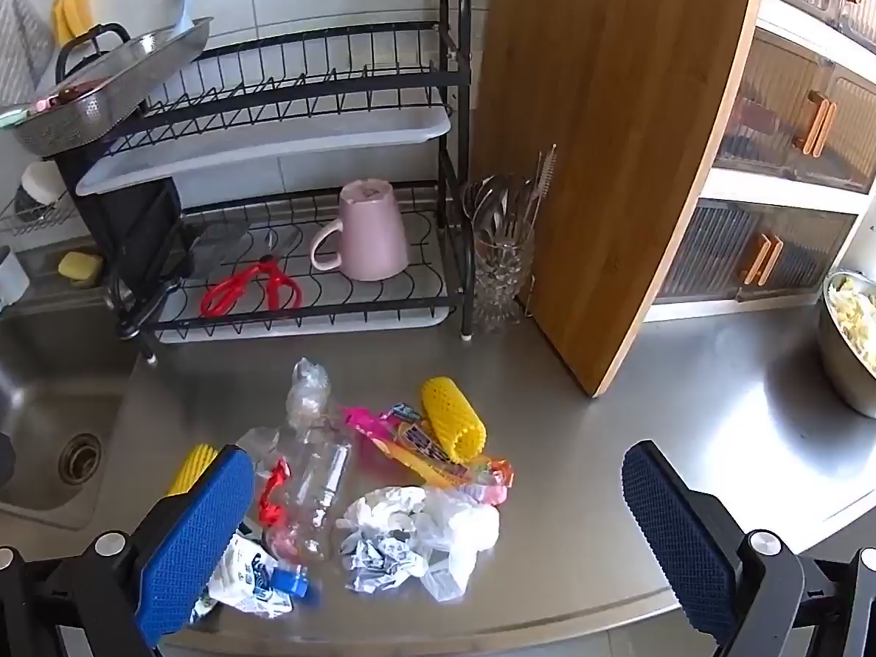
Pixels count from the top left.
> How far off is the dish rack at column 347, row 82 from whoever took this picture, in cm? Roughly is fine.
Roughly 30 cm
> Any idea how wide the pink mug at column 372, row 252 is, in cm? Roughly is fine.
Roughly 10 cm
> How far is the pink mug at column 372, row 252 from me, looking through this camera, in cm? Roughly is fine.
Roughly 52 cm
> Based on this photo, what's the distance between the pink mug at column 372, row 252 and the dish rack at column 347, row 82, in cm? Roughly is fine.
Roughly 24 cm
